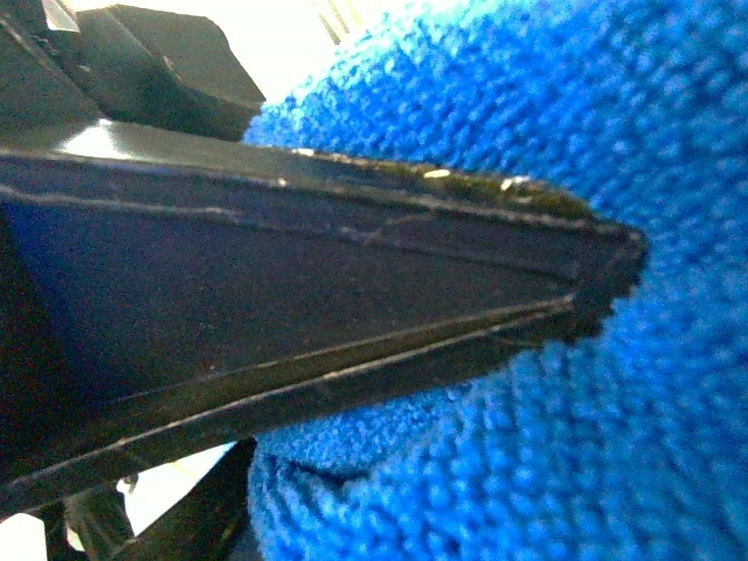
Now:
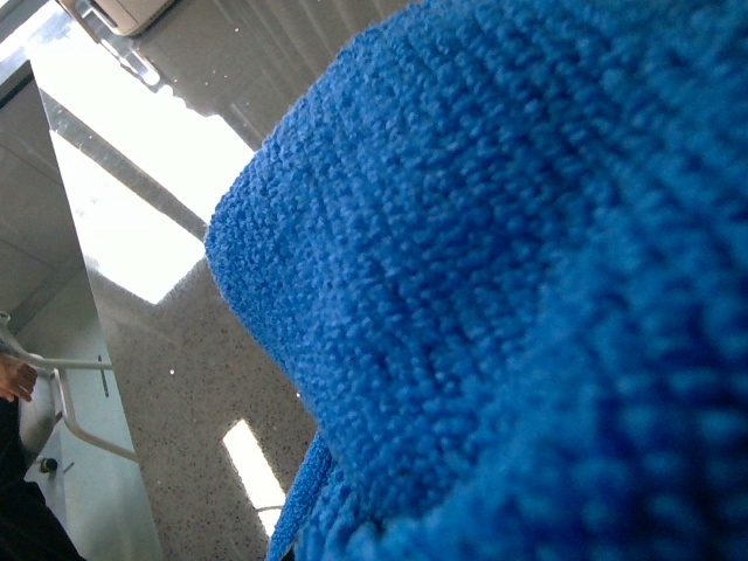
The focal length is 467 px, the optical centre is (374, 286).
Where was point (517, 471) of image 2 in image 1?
on the gripper
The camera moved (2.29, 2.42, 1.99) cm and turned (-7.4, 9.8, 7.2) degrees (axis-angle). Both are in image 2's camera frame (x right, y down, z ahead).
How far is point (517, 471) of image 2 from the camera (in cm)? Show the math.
In image 1: it moves with the camera, so can't triangulate
Depth ≈ 5.0 cm
